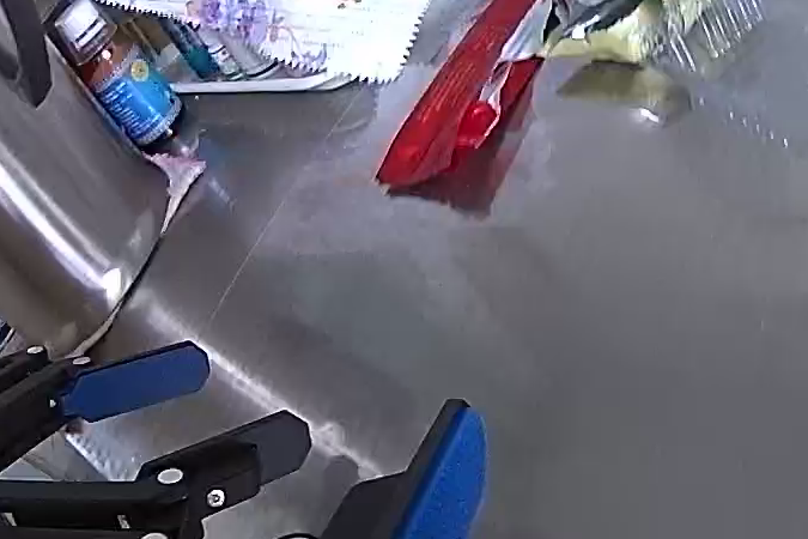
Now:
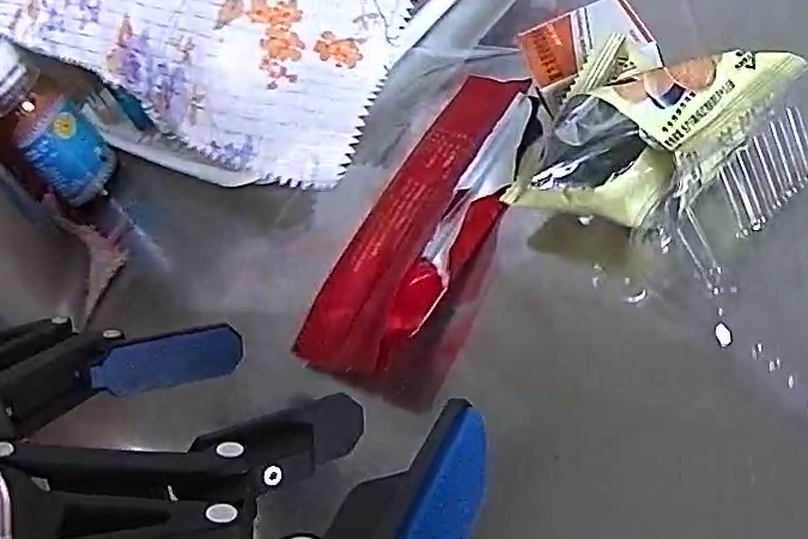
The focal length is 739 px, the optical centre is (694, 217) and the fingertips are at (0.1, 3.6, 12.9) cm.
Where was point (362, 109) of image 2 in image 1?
[413, 26]
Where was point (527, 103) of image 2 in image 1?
[548, 0]
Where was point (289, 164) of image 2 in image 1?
[358, 64]
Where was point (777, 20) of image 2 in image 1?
out of view
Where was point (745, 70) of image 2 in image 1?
out of view
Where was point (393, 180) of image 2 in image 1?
[444, 66]
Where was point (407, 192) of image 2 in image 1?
[458, 69]
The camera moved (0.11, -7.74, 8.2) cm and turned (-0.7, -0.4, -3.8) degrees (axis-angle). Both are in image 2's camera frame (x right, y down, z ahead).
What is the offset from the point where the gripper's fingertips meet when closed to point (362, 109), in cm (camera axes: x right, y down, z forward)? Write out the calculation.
In image 1: (413, 26)
Lens distortion: too large to triangulate
Depth by eye ≈ 31.1 cm
Right of the camera ≈ -15.2 cm
Down from the camera ≈ -4.9 cm
From the fingertips = (right, down, depth) − fingertips = (-15.2, -4.9, 31.1) − (0.1, 3.6, 12.9) = (-15.3, -8.5, 18.2) cm
Between the fingers? no
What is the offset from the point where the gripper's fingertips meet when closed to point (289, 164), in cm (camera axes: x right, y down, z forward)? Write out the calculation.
In image 1: (358, 64)
Lens distortion: too large to triangulate
Depth by eye ≈ 29.5 cm
Right of the camera ≈ -18.2 cm
Down from the camera ≈ -2.4 cm
From the fingertips = (right, down, depth) − fingertips = (-18.2, -2.4, 29.5) − (0.1, 3.6, 12.9) = (-18.3, -6.0, 16.6) cm
Between the fingers? no
